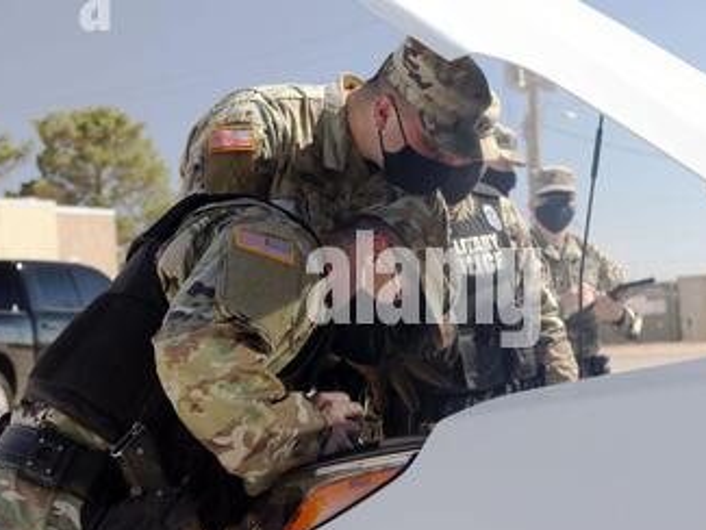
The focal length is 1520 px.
How far from the camera would you say the blue face mask at (426, 172) is? Measure in metres. Format: JSON
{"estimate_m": 2.49}
